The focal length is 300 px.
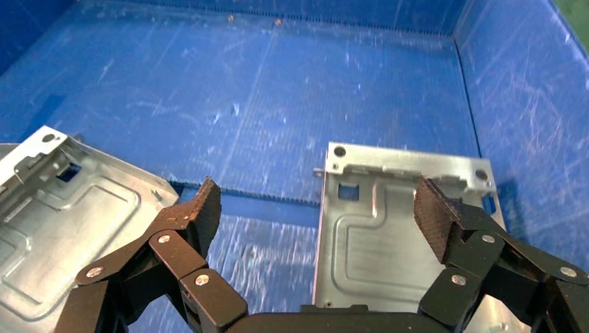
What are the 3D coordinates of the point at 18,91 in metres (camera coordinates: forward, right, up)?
(0.311, -0.288, 0.082)

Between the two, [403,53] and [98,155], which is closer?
[98,155]

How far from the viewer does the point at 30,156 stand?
224mm

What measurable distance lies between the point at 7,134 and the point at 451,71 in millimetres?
467

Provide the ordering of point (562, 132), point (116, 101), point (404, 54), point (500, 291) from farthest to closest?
point (404, 54)
point (116, 101)
point (562, 132)
point (500, 291)

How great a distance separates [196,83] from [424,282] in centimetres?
28.6

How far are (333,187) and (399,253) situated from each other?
0.070 m

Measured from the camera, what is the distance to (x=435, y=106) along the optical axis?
32.3 cm

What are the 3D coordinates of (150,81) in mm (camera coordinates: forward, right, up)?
(325, -157, 95)

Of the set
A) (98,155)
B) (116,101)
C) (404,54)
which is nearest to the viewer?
(98,155)

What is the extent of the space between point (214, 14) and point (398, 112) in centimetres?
28.0

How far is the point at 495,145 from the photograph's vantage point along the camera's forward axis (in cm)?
27.5

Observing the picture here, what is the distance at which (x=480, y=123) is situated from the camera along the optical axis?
30.4 cm

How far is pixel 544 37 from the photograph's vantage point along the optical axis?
0.240m

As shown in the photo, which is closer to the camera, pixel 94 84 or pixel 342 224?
pixel 342 224

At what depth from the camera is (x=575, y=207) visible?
0.185 m

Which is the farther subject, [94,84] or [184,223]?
[94,84]

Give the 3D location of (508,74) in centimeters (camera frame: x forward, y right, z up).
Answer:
(27.7, 19.6, 8.8)

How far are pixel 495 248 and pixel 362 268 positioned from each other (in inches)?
5.05

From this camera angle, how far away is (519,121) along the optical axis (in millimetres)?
253

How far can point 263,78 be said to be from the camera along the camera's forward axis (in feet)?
1.094

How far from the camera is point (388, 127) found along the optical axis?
301 mm

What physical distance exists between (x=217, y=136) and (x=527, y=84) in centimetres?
27.2
